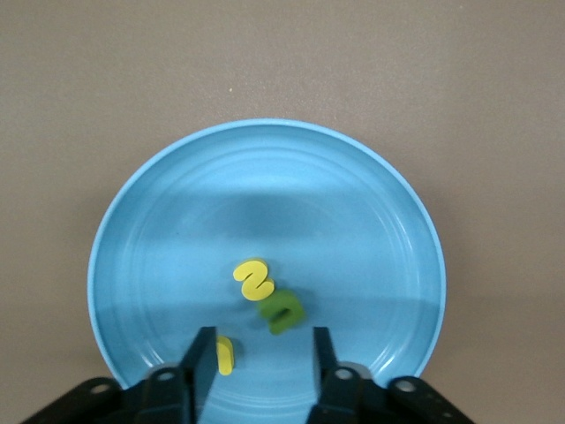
Is my end effector aligned on the blue plate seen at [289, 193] inside 46 millimeters?
[A] Yes
[B] No

B

What's the along-axis gap between the gripper tips and the blue plate?
[A] 185 millimeters
[B] 39 millimeters
[C] 85 millimeters

B

